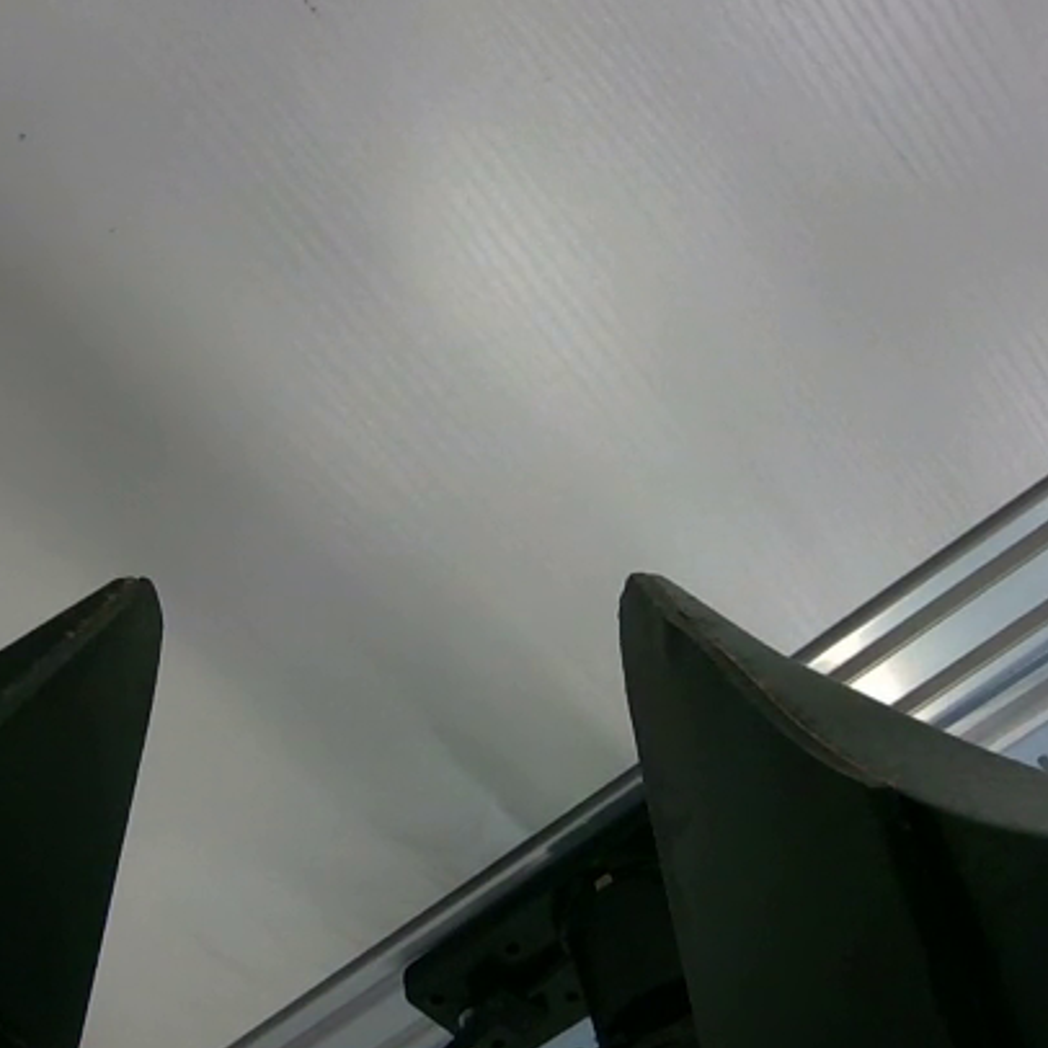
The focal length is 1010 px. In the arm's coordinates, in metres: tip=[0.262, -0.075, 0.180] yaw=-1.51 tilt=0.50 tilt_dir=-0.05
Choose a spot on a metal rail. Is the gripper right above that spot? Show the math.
Metal rail: pixel (1013, 602)
Spot straight below the gripper: (360, 335)
Offset right in the image ~ 0.234 m
Offset up in the image ~ -0.108 m
Image right, in the arm's axes = (cos(yaw), sin(yaw)) = (cos(-1.51), sin(-1.51)) = (0.061, -0.998)
Image up, in the arm's axes = (-sin(yaw), cos(yaw)) = (0.998, 0.061)
Move = offset right * image right + offset up * image up = 0.234 * (0.061, -0.998) + (-0.108) * (0.998, 0.061) = (-0.094, -0.240) m
Target = tip + move = (0.262, -0.075) + (-0.094, -0.240) = (0.168, -0.315) m
Length of the move = sqrt((-0.094)**2 + (-0.240)**2) = 0.258 m
Lined up (within 0.02 m)? 0.258 >= 0.02, so no
